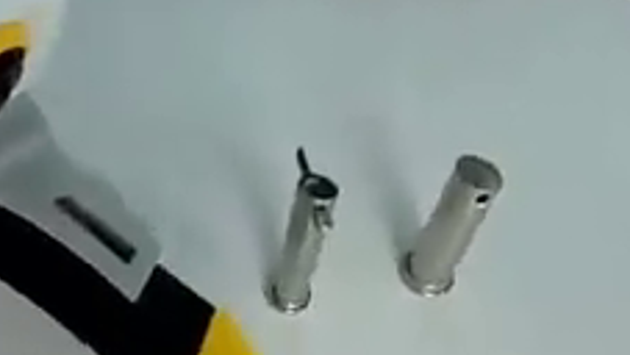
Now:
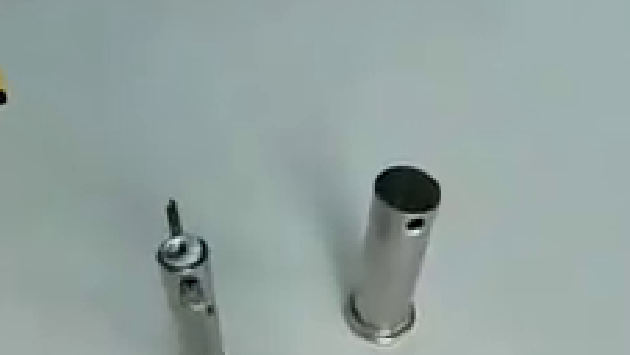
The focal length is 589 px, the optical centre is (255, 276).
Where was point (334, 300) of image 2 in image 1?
[390, 257]
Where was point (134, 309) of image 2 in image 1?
[223, 238]
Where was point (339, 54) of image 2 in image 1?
[395, 63]
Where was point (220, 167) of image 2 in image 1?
[295, 138]
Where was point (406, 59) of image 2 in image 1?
[450, 79]
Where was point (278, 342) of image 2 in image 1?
[344, 283]
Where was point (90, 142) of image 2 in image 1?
[178, 95]
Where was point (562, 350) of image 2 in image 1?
[560, 328]
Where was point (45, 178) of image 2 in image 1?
[138, 118]
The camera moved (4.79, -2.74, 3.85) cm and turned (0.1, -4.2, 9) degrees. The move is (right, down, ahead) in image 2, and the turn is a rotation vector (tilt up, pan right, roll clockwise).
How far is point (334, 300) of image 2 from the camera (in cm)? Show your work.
Same point in image 1: (390, 257)
Lens distortion: small
With the camera's turn undone = (390, 257) rotated by (-0.1, 4.2, -9) degrees = (431, 233)
Parallax in x = 431 - 334 = 97 px
Pixels from centre = 431 - 255 = 176 px
Depth = (focal length · move right - pixels from centre · move ahead) / parallax = (589 · 4.79 - 176 · 3.85) / 97 = (2821.31 - 677.6) / 97 = 2143.71 / 97 = 22.1 cm
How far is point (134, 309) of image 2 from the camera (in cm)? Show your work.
Same point in image 1: (223, 238)
Lens distortion: small
With the camera's turn undone = (223, 238) rotated by (-0.1, 4.2, -9) degrees = (261, 241)
Parallax in x = 261 - 134 = 127 px
Pixels from centre = 261 - 255 = 6 px
Depth = (focal length · move right - pixels from centre · move ahead) / parallax = (589 · 4.79 - 6 · 3.85) / 127 = (2821.31 - 23.1) / 127 = 2798.21 / 127 = 22.0 cm
